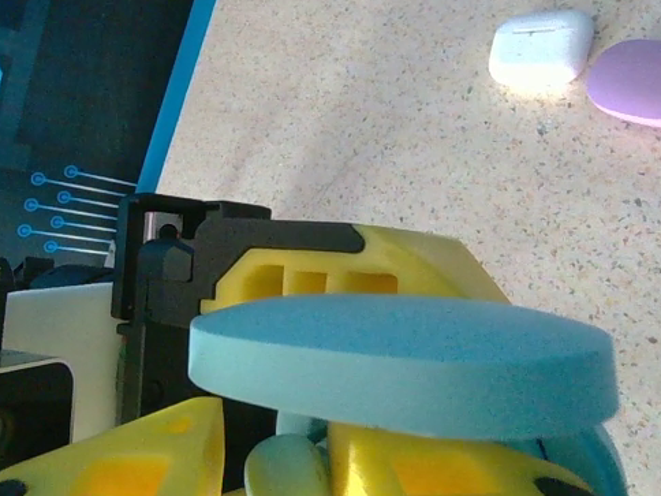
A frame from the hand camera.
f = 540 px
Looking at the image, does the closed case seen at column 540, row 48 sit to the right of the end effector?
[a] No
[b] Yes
[b] Yes
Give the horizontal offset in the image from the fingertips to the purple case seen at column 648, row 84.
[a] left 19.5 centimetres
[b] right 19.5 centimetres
[b] right 19.5 centimetres
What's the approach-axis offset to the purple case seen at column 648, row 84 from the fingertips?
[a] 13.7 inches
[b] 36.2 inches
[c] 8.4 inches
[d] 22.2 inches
[c] 8.4 inches
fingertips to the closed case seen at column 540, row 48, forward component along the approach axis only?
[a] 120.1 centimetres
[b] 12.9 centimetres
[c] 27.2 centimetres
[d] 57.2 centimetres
[c] 27.2 centimetres
